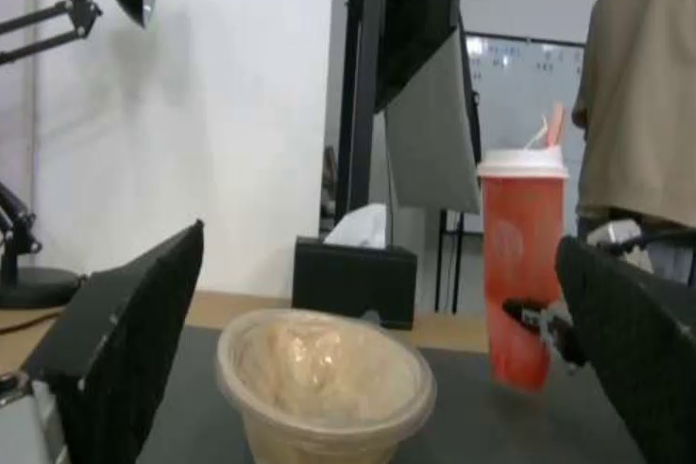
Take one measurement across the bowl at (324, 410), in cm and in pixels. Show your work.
Real size ≈ 14.1 cm
Opposite edges: (222, 334), (390, 459)
Size in the image = √((390 − 222)² + (459 − 334)²) = 209 px
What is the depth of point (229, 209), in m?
0.859
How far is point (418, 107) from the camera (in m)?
1.885
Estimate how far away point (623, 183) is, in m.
1.239
